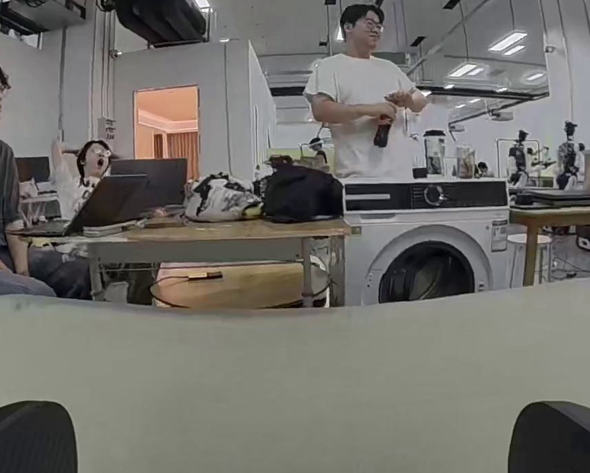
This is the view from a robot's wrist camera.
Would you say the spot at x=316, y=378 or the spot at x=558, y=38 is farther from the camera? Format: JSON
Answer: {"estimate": "spot at x=558, y=38"}
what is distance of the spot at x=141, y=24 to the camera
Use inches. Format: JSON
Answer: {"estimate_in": 182.7}
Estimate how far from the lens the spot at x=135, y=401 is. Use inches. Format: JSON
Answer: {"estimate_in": 19.0}
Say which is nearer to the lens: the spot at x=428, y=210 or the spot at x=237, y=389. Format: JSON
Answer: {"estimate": "spot at x=237, y=389"}
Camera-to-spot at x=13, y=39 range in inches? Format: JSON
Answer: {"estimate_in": 158.4}
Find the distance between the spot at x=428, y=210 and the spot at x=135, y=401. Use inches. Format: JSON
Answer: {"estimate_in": 39.4}
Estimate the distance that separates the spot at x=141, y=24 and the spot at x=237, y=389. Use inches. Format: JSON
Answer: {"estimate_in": 219.6}
